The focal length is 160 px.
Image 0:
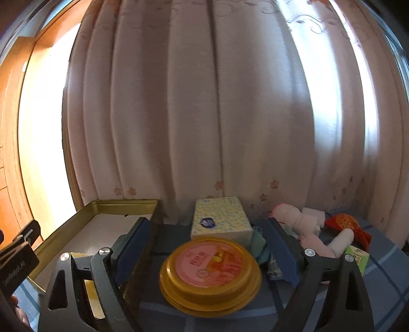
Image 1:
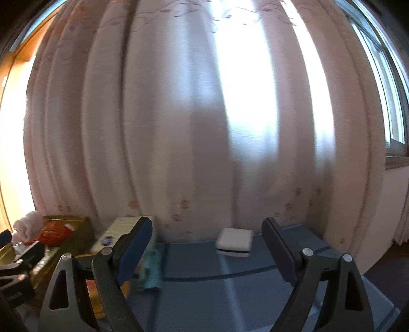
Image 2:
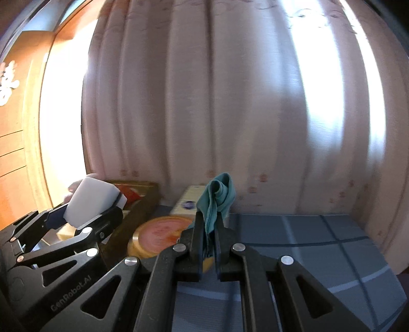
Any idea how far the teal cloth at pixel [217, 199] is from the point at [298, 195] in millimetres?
273 mm
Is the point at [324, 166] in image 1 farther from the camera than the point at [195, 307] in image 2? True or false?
True
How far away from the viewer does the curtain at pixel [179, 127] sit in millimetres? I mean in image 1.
242 mm
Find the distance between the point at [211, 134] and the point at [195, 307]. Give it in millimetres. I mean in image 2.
293 mm
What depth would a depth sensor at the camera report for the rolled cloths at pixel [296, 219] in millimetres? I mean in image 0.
234 mm
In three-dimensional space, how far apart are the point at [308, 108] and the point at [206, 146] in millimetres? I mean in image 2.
223 mm
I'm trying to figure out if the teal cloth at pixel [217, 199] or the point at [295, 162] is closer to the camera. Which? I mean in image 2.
The teal cloth at pixel [217, 199]
